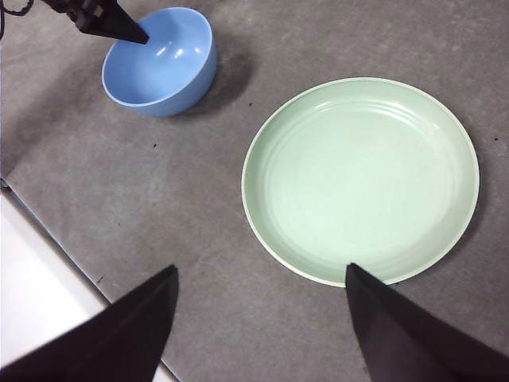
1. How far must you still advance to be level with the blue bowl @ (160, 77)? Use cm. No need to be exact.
36 cm.
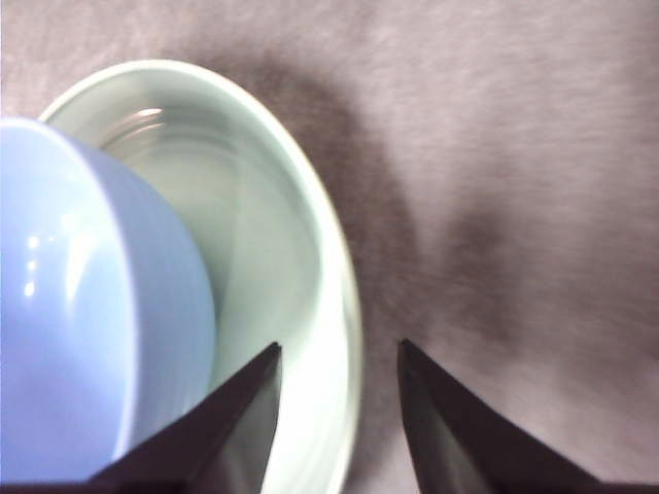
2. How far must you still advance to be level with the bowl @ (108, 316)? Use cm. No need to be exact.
6 cm.
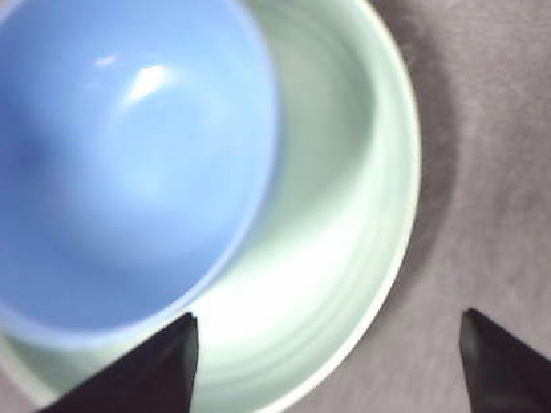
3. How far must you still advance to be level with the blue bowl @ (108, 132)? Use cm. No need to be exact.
16 cm.
